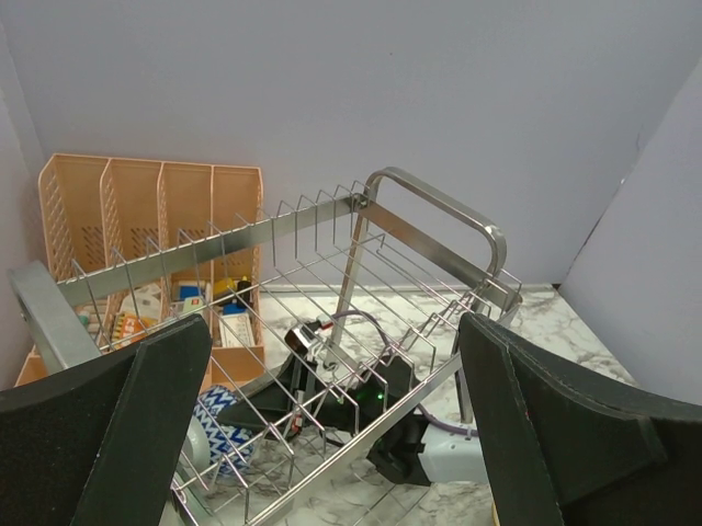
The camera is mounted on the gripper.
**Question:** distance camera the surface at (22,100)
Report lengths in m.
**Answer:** 0.628

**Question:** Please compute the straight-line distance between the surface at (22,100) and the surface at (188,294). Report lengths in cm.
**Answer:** 40.1

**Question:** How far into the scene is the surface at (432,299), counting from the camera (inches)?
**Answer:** 40.1

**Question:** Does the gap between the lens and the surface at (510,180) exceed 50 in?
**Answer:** No

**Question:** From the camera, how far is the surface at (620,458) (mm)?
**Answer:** 61

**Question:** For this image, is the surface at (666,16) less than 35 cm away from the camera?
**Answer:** No

